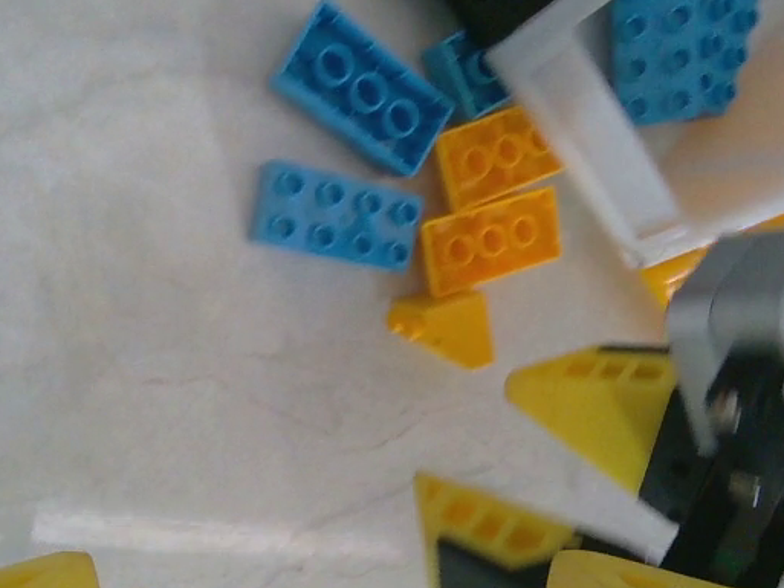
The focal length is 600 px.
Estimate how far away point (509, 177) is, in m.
0.250
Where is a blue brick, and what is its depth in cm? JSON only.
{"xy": [338, 72], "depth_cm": 22.0}
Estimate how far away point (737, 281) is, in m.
0.124
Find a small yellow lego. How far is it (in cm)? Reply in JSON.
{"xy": [451, 327], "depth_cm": 24.4}
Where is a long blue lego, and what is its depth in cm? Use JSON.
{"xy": [457, 71], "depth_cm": 23.5}
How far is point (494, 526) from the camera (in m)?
0.172
